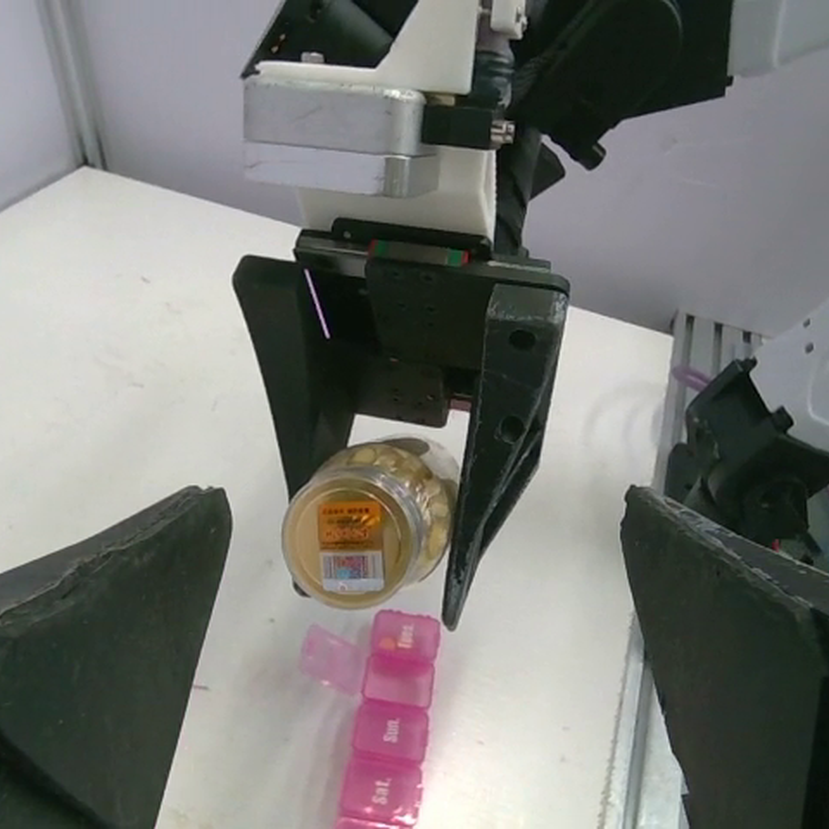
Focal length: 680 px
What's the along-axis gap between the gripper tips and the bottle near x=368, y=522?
16 millimetres.
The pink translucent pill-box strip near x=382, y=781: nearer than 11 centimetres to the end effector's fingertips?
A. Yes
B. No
B.
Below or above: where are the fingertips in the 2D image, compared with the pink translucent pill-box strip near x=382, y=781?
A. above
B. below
A.
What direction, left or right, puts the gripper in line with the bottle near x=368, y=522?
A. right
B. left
B.
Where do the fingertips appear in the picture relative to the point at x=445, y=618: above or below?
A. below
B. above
B.
